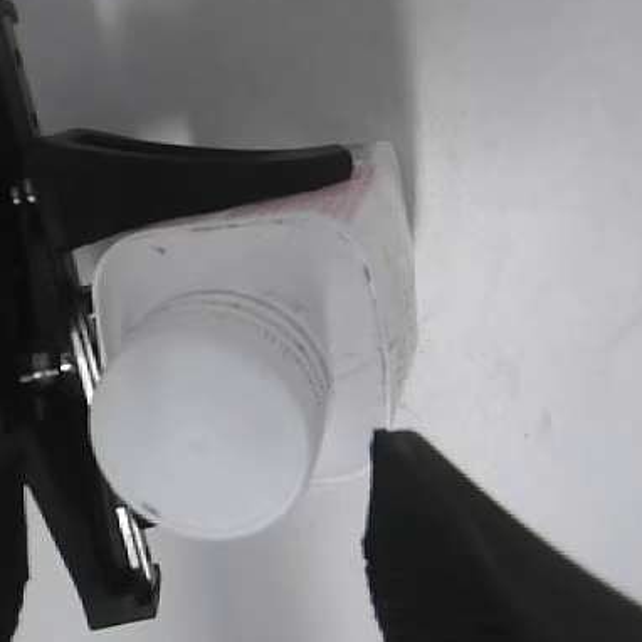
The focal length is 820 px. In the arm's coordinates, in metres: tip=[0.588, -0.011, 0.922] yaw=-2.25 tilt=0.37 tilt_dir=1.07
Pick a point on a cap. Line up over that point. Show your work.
Cap: at (199, 427)
Going straight down, the gripper lands at: (241, 415)
Error right in the image: about -0.007 m
Error up in the image: about -0.003 m
Image right, in the arm's axes = (cos(yaw), sin(yaw)) = (cos(-2.25), sin(-2.25)) = (-0.628, -0.778)
Image up, in the arm's axes = (-sin(yaw), cos(yaw)) = (0.778, -0.628)
Move = error right * image right + error up * image up = -0.007 * (-0.628, -0.778) + (-0.003) * (0.778, -0.628) = (0.002, 0.007) m
Target = tip + move = (0.588, -0.011) + (0.002, 0.007) = (0.590, -0.004) m
Length of the move = sqrt(0.002^2 + 0.007^2) = 0.007 m
Lined up already (within 0.02 m)? 0.007 < 0.02, so yes
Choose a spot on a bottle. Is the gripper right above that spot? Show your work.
Bottle: at (343, 294)
Going straight down, the gripper lands at: (241, 415)
Error right in the image: about 0.010 m
Error up in the image: about 0.008 m
Image right, in the arm's axes = (cos(yaw), sin(yaw)) = (cos(-2.25), sin(-2.25)) = (-0.628, -0.778)
Image up, in the arm's axes = (-sin(yaw), cos(yaw)) = (0.778, -0.628)
Move = error right * image right + error up * image up = 0.010 * (-0.628, -0.778) + 0.008 * (0.778, -0.628) = (0.000, -0.013) m
Target = tip + move = (0.588, -0.011) + (0.000, -0.013) = (0.588, -0.024) m
Length of the move = sqrt(0.000^2 + (-0.013)^2) = 0.013 m
Lined up (within 0.02 m)? 0.013 < 0.02, so yes
